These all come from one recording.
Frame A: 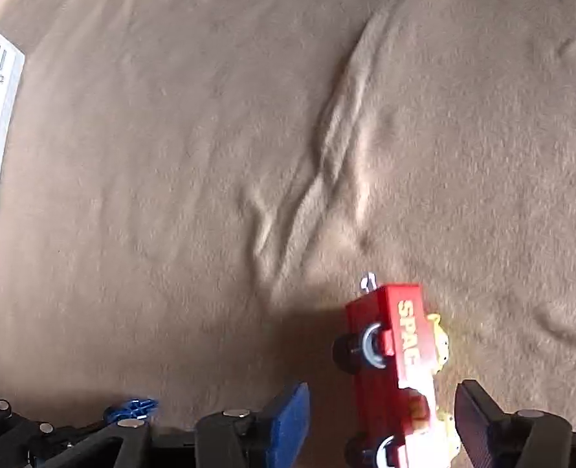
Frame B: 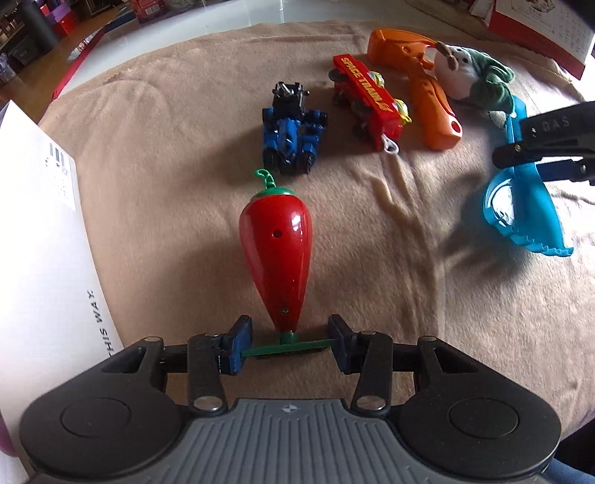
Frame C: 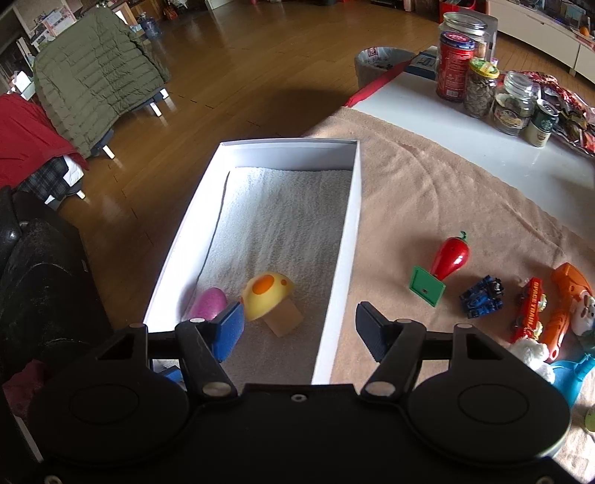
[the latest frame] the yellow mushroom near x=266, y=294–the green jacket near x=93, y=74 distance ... 1.462 metres
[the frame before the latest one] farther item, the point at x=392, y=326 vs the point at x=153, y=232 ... the point at x=153, y=232
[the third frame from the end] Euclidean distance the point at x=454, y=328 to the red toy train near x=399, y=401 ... 0.072 metres
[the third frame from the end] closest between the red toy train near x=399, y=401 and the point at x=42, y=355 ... the red toy train near x=399, y=401
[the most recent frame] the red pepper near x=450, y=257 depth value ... 0.314 metres
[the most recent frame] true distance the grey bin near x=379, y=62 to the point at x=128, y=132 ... 1.459 metres
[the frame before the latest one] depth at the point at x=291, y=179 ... 0.195 metres
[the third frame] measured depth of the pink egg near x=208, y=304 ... 0.306 metres
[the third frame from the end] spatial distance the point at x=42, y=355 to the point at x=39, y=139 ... 0.160 metres
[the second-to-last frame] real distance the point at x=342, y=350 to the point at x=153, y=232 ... 0.161 metres
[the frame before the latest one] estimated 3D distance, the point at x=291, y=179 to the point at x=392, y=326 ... 0.123 metres
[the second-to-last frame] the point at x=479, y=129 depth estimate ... 0.200 metres
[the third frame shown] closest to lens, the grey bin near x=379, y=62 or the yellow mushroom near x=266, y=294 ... the yellow mushroom
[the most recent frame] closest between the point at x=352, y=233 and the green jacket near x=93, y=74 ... the point at x=352, y=233
